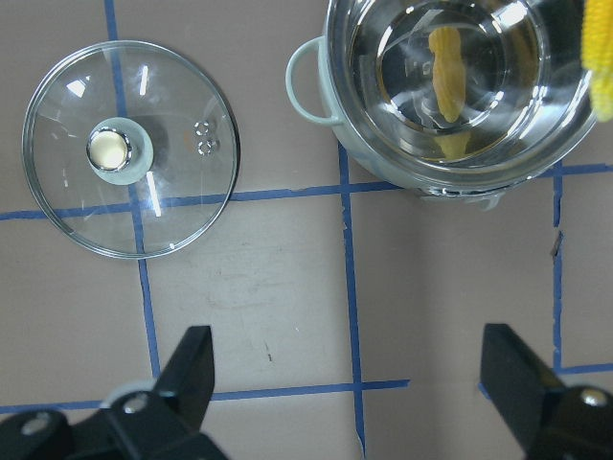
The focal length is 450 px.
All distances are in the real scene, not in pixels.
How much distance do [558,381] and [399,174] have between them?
0.290 meters

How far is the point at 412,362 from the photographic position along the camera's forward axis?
20.86 inches

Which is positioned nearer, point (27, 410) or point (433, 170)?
point (433, 170)

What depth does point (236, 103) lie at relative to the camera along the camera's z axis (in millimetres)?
491

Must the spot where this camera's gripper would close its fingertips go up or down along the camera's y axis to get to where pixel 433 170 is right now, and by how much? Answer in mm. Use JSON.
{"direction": "up", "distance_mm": 87}

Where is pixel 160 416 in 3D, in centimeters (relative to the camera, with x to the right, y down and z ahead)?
(-3.3, 4.0, 9.6)

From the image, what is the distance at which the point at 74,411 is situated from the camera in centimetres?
53.8

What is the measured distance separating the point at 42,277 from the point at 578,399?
0.559m

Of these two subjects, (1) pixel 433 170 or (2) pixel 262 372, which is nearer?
(1) pixel 433 170

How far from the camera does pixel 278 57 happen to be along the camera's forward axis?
1.588 feet

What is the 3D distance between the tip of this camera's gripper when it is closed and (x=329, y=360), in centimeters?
38.9

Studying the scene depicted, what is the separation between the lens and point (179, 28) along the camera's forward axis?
480mm

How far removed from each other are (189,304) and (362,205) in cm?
23.0

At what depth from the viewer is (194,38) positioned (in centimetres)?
48.2

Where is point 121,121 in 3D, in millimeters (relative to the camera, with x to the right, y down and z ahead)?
(-197, -110, 457)

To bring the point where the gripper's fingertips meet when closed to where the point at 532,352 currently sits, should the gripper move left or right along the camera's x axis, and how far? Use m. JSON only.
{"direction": "right", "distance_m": 0.049}

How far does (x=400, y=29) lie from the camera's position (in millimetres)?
441

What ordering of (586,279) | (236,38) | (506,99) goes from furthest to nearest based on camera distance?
(586,279) → (236,38) → (506,99)

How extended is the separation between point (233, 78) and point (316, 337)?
12.13 inches

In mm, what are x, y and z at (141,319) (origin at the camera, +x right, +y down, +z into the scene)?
(-202, 106, 523)

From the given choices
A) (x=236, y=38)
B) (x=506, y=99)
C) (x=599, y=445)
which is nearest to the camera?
(x=599, y=445)

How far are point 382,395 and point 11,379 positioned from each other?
44.3 centimetres

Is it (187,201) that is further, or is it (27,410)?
(27,410)

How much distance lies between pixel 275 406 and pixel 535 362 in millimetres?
468

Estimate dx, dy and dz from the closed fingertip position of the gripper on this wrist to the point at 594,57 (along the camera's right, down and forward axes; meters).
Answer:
(0.168, -0.148, 0.127)

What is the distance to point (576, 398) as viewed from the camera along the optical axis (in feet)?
0.334

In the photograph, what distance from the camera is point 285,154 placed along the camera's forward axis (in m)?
0.498
